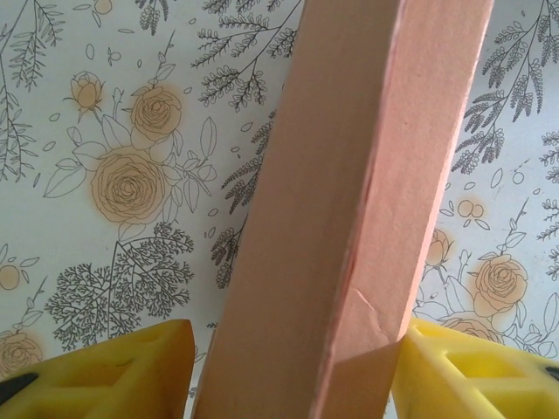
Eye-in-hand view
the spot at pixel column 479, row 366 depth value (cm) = 7.1
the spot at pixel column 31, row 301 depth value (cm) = 17.5
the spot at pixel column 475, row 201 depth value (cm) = 17.6
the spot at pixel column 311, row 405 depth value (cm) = 7.1
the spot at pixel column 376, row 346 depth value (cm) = 7.4
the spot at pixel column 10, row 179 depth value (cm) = 17.7
